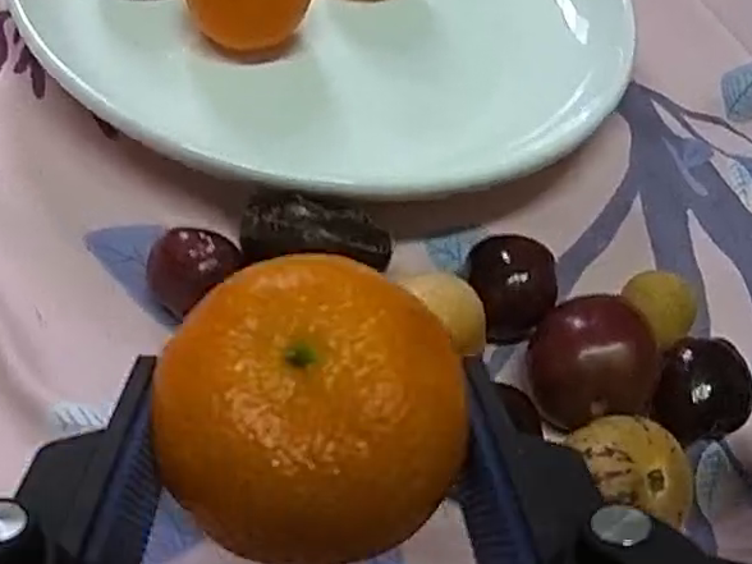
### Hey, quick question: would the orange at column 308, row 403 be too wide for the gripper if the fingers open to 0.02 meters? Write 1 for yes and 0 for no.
1

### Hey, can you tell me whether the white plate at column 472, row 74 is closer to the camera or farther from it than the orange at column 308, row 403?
farther

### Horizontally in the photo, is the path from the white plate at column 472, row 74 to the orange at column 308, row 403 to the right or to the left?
left

